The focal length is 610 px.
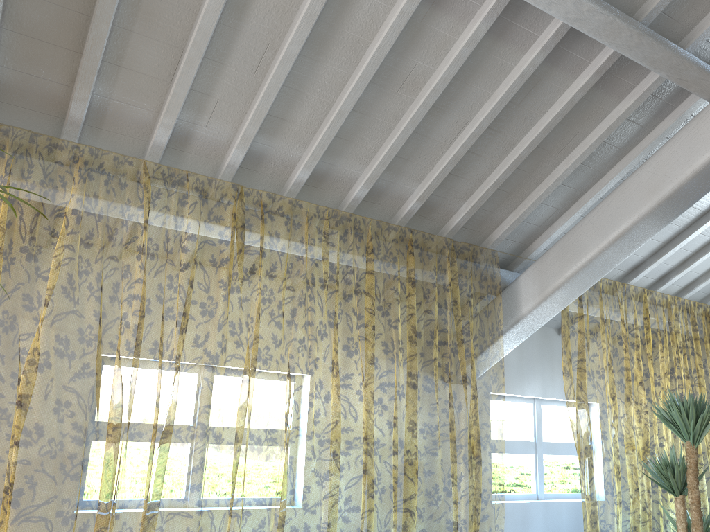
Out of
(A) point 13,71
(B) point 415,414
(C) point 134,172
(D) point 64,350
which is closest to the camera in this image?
(A) point 13,71

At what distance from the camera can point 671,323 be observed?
55.1ft

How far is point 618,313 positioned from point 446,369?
12.0 feet

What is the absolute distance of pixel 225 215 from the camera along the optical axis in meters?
9.24

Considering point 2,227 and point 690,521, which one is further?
point 2,227

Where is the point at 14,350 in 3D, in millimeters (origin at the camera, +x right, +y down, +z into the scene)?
(-4678, 1156, 8440)

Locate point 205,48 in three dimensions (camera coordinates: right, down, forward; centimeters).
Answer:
(-72, -105, 297)

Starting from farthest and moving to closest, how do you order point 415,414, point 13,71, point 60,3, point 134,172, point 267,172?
1. point 415,414
2. point 134,172
3. point 267,172
4. point 13,71
5. point 60,3

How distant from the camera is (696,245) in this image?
17.7 ft

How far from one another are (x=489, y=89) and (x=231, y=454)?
21.6 ft

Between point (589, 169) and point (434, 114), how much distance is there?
1.37 metres

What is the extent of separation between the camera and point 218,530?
310 inches

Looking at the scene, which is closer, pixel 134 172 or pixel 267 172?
pixel 267 172

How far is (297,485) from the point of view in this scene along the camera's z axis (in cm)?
842

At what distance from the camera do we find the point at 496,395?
386 inches

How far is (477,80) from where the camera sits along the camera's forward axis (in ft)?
11.6

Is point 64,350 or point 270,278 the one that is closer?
point 64,350

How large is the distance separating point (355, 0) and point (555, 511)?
4.76m

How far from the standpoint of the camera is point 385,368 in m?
9.28

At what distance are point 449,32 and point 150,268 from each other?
6.85 meters

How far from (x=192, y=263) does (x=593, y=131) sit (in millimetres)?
6503

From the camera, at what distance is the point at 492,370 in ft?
32.3

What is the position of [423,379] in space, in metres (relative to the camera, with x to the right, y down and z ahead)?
(1.05, 1.75, 9.42)
